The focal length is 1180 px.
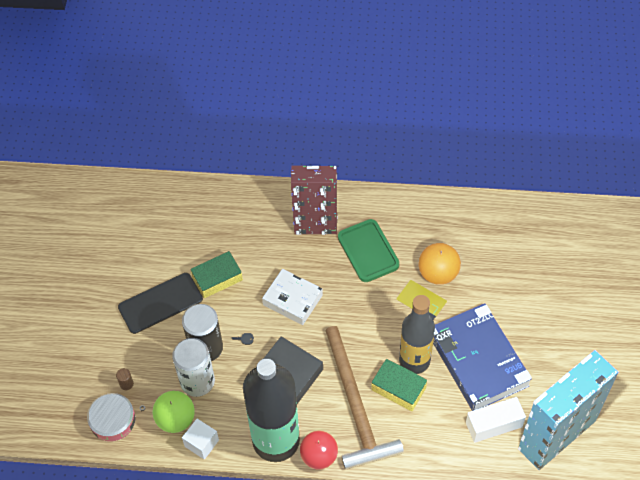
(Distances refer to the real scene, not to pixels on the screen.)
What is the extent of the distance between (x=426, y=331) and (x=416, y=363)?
111 millimetres

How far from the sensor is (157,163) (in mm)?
3549

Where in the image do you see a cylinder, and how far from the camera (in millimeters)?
(124, 379), 2185 millimeters

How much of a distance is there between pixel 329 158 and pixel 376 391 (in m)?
1.448

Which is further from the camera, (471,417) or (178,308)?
(178,308)

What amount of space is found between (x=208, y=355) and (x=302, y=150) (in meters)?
1.524

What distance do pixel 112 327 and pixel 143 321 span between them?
0.062 metres

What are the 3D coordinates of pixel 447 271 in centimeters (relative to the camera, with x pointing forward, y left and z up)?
(227.1, -24.6, -6.1)

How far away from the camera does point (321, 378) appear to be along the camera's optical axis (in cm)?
222.6

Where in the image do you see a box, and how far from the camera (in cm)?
(292,296), 228.6 cm

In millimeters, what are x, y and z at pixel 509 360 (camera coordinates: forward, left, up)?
(2200, -354, -225)

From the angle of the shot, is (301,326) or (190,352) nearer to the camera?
(190,352)

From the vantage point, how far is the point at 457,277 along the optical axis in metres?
2.335

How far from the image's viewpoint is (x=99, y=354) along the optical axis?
226.1 cm

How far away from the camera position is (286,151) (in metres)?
3.563

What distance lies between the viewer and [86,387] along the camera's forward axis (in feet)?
7.303

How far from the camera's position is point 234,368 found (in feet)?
7.351

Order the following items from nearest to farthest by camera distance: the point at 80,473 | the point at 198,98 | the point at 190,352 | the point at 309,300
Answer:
the point at 190,352
the point at 309,300
the point at 80,473
the point at 198,98

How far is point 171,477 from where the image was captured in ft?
9.949
